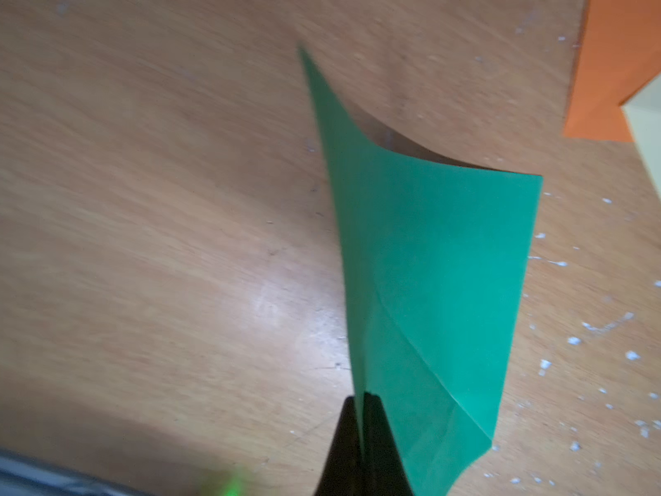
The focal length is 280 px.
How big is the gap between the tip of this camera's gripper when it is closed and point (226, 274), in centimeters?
12.3

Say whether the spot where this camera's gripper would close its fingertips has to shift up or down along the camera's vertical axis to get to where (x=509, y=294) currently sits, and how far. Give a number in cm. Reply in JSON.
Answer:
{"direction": "up", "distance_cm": 2.1}

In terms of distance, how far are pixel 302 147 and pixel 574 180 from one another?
174 mm

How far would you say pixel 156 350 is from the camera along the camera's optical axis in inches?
7.70

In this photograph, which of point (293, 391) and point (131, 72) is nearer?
point (131, 72)

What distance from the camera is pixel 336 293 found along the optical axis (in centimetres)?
18.5

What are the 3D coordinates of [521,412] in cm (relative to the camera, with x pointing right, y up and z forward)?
(14.6, -11.7, 19.7)

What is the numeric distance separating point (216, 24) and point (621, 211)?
0.272m

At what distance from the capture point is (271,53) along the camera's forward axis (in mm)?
161

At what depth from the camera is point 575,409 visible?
19.6cm

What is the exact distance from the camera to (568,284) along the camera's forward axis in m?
0.178

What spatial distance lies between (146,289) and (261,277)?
72 millimetres

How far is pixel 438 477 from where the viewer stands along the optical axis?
0.678 feet

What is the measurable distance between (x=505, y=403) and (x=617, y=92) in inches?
8.22

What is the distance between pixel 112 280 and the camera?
18.8 cm

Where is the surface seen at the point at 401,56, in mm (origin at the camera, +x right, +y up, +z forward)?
(41, 103, 158)

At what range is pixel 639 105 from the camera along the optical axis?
0.156 meters

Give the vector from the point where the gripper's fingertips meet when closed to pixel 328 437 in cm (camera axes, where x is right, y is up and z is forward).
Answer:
(-1.0, -7.9, 11.1)

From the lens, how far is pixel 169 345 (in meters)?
0.195

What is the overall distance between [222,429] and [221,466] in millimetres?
29

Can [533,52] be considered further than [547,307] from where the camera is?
No

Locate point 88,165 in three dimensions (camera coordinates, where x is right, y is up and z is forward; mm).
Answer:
(-138, 44, 175)

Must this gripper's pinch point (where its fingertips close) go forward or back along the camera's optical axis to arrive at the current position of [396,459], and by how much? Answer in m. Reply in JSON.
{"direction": "back", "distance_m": 0.028}

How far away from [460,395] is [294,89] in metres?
0.222
